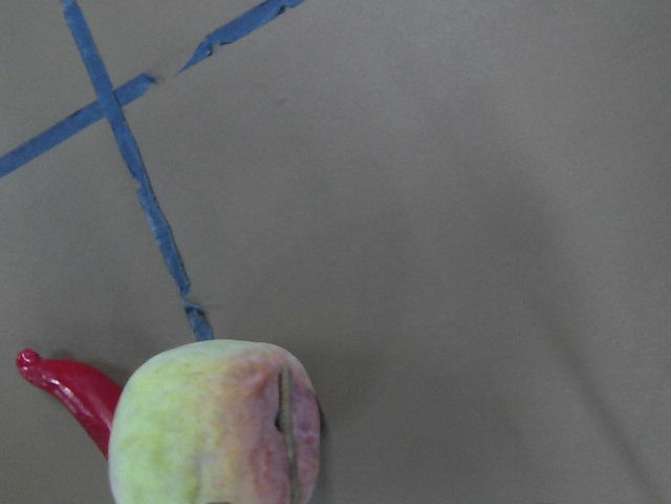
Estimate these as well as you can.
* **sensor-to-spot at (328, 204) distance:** 8.7 inches
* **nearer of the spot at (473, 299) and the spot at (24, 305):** The spot at (473, 299)
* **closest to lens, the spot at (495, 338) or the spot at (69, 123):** The spot at (495, 338)
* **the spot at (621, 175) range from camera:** 7.7 inches
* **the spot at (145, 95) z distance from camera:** 9.5 inches
